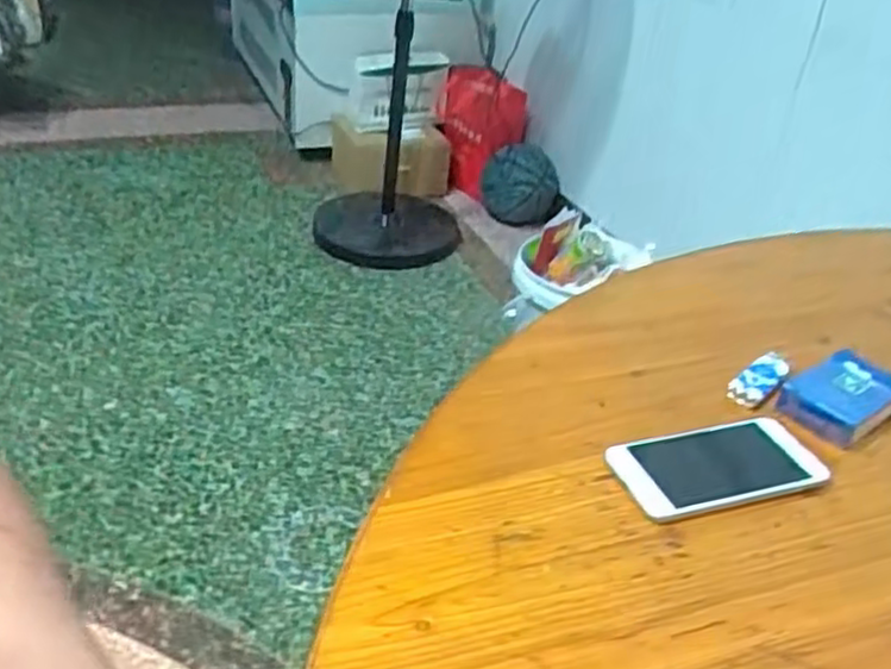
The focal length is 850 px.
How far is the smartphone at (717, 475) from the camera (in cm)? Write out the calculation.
Edge pixels: (622, 486), (809, 449)
Real span across the line of sight ~ 12.1 cm
Span in pixels = sqrt((809 - 622)**2 + (486 - 449)**2) = 191 px
Depth = focal length * real span / span in pixels = 850 * 12.1 / 191 = 53.8 cm
